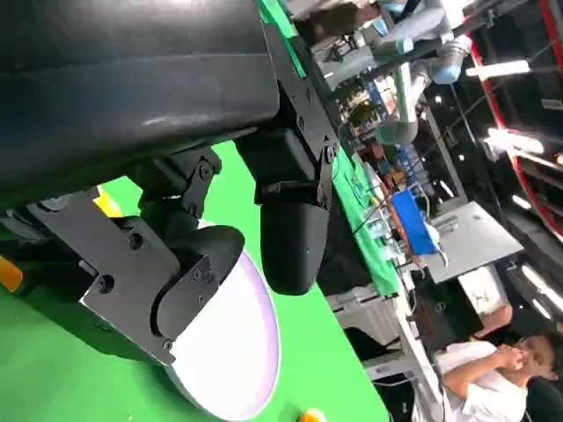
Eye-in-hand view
(1) Seen from the camera, which is farther off, the point at 355,169 or the plate at 238,352?
Solution: point at 355,169
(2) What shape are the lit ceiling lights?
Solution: Long, straight strips
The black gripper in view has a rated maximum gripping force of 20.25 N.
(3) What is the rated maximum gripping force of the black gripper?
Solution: 20.25 N
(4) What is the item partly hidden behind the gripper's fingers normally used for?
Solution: It is a plate, normally used for serving or holding food.
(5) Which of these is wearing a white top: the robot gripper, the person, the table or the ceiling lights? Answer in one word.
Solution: Person
